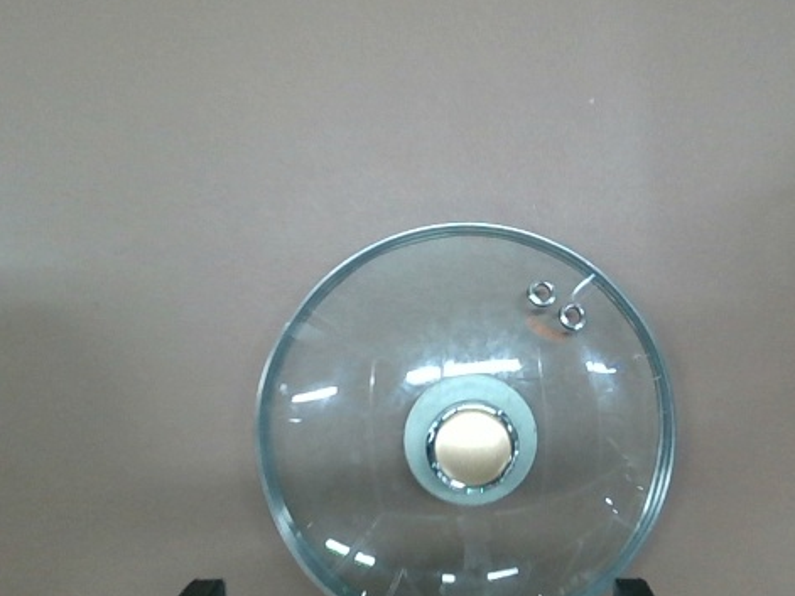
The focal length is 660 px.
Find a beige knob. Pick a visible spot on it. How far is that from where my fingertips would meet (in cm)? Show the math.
Where the fingertips would meet: pixel (421, 594), depth ≈ 16.4 cm
Beige knob: pixel (475, 444), depth ≈ 33.2 cm
Ahead = object depth − fingertip depth = 33.2 − 16.4 = 16.8 cm
Right of the fingertips ≈ 1.7 cm
Down from the fingertips ≈ -1.3 cm
Total distance = √(ahead² + right² + down²) = √(16.8² + 1.7² + (-1.3)²) = 16.9 cm
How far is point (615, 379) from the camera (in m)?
0.380
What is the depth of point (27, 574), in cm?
36.8
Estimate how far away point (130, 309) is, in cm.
36.9
